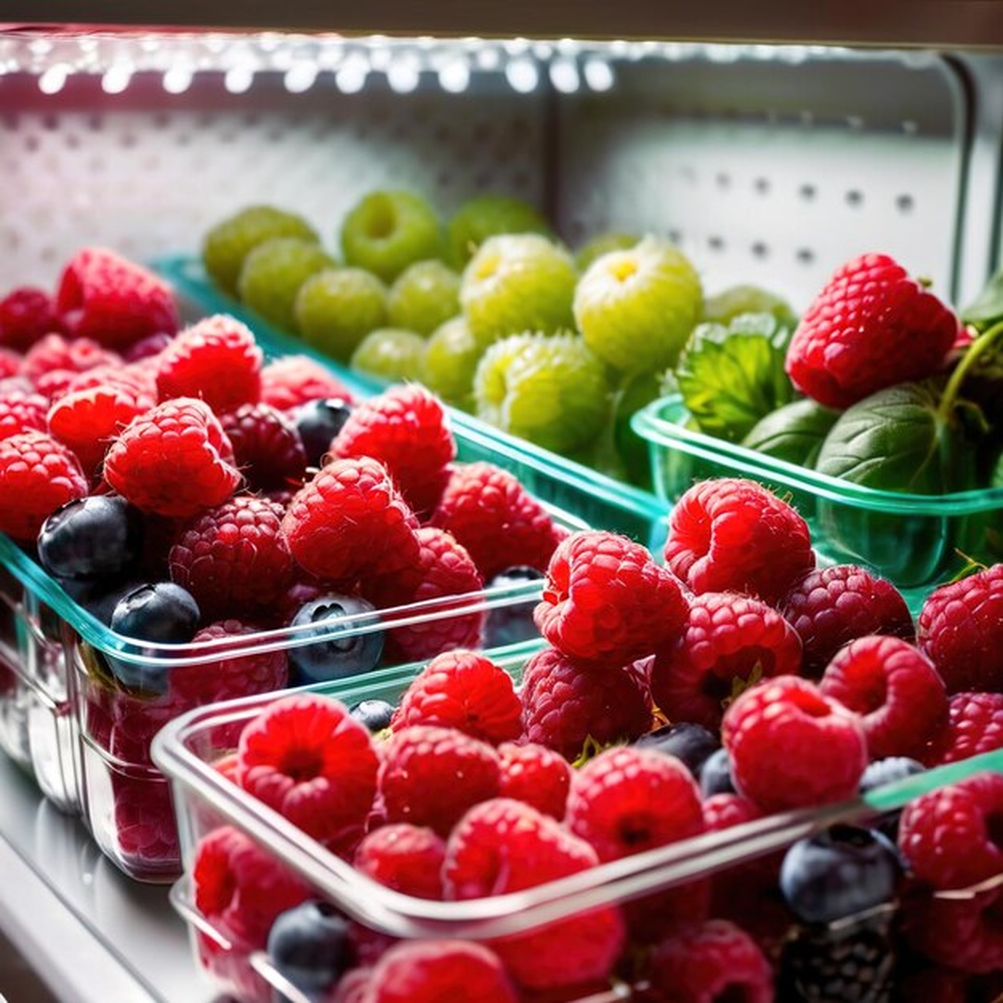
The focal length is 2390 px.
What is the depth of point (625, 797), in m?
0.337
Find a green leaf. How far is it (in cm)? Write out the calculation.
Position in the image: (896, 444)
Edge pixels: (825, 438), (970, 451)
Size in the image = √((970 − 825)² + (451 − 438)²) = 146 px
True size ≈ 2.8 cm
Distance = focal length × true size ÷ size in the image = 2390 × 2.8 ÷ 146 = 45.8 cm
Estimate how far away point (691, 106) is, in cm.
62.5
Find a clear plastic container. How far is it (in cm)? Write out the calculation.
Position in the image: (465, 428)
Edge pixels: (153, 265), (662, 534)
Size in the image = √((662 − 153)² + (534 − 265)²) = 576 px
True size ≈ 11.9 cm
Distance = focal length × true size ÷ size in the image = 2390 × 11.9 ÷ 576 = 49.4 cm
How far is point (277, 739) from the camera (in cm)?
35.2
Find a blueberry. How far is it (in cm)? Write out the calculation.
Position in the image: (838, 874)
Edge pixels: (782, 891), (896, 856)
Size in the image = √((896 − 782)² + (891 − 856)²) = 119 px
True size ≈ 1.7 cm
Distance = focal length × true size ÷ size in the image = 2390 × 1.7 ÷ 119 = 34.1 cm
